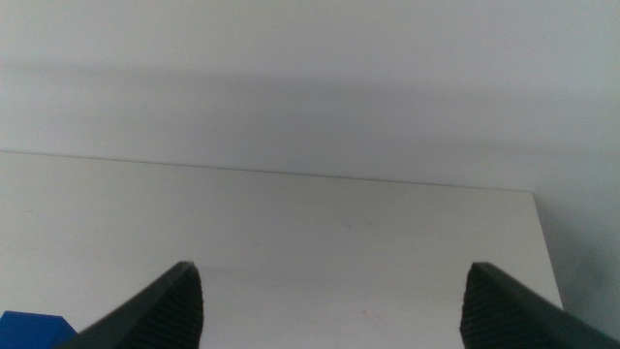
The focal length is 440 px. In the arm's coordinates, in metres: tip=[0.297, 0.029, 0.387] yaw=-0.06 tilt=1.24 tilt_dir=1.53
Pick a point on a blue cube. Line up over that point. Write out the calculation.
Blue cube: at (34, 326)
Where the gripper would land: below the image
Error right in the image ≈ -0.245 m
Error up in the image ≈ 0.129 m
Image right, in the arm's axes = (cos(yaw), sin(yaw)) = (cos(-0.06), sin(-0.06)) = (0.998, -0.060)
Image up, in the arm's axes = (-sin(yaw), cos(yaw)) = (0.060, 0.998)
Move = error right · image right + error up · image up = -0.245 · (0.998, -0.060) + 0.129 · (0.060, 0.998) = (-0.237, 0.143) m
Goal = tip + move = (0.297, 0.029) + (-0.237, 0.143) = (0.060, 0.172) m
Length of the move = √((-0.237)² + 0.143²) = 0.277 m
Lined up already (within 0.02 m)? 0.277 ≥ 0.02, so no
